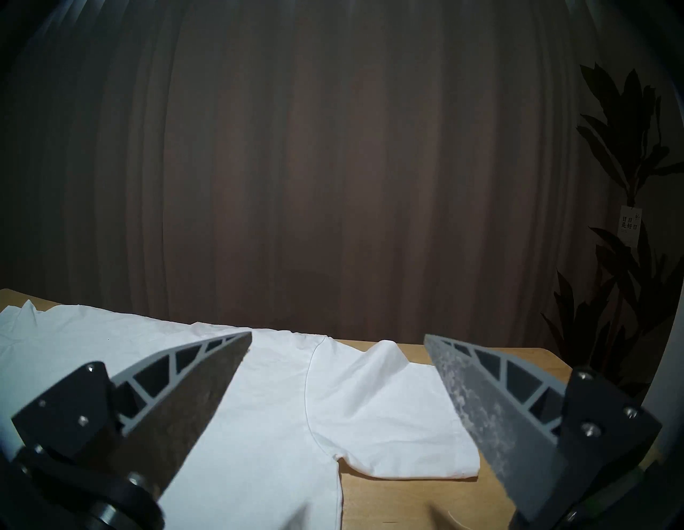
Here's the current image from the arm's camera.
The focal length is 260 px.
> Compare the depth of the surface at <418, 128> and the surface at <177, 294>. Which is farther? Tell me briefly.
My answer is the surface at <177, 294>.
> I want to know how far the surface at <284, 371> is from the camera. Answer in centimeters. Tell me briefly.
Close to 31.1 centimeters.
> Camera-to-surface at <282, 105> range (centimeters)? Tell me briefly.
85.4 centimeters, roughly.
> Depth of the surface at <353, 92> from the viewer (centimeters)? Tell me briefly.
Depth: 84.3 centimeters.
